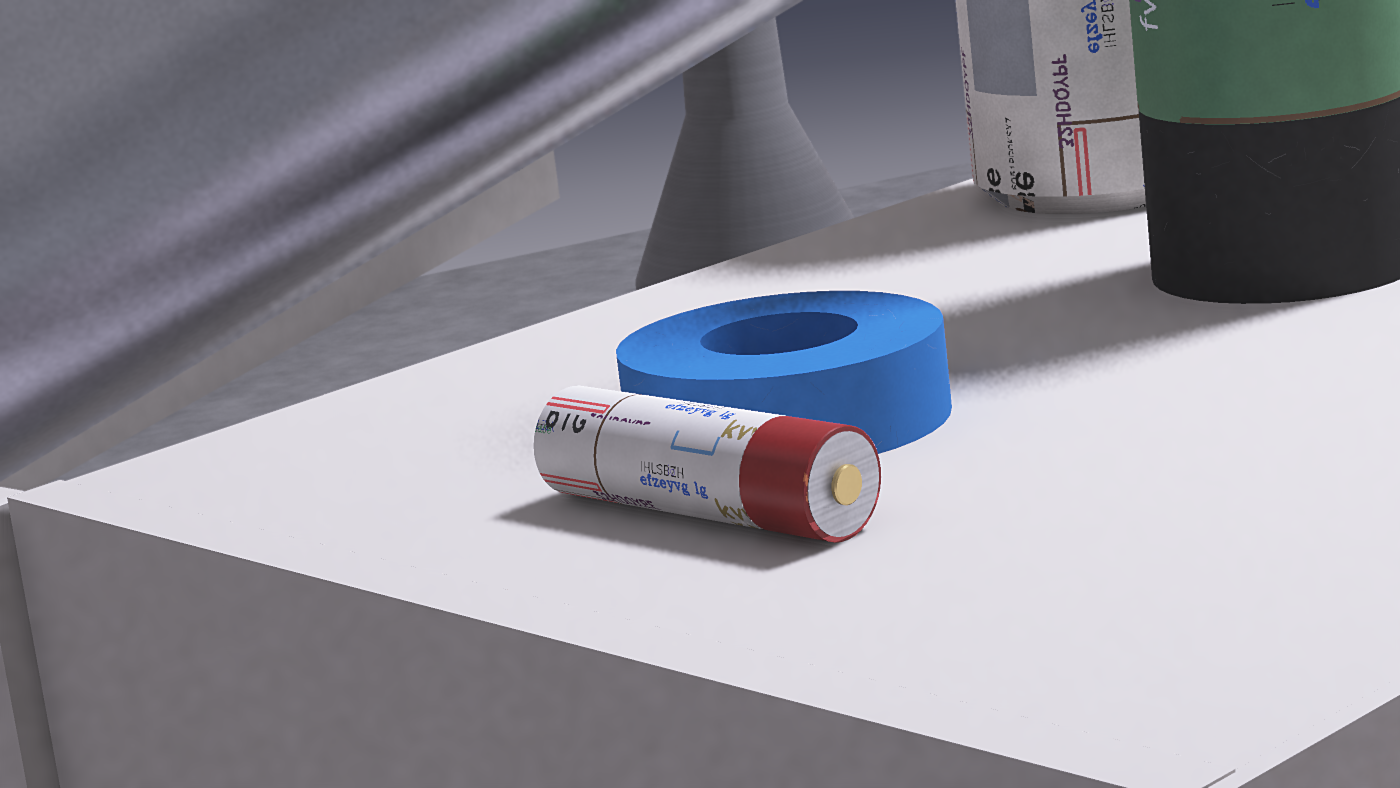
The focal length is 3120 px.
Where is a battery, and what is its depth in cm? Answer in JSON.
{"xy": [710, 462], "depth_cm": 56.2}
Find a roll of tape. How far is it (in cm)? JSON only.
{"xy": [837, 380], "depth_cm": 59.9}
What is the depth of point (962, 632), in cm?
50.5
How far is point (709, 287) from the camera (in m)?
0.756
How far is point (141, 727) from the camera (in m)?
0.632
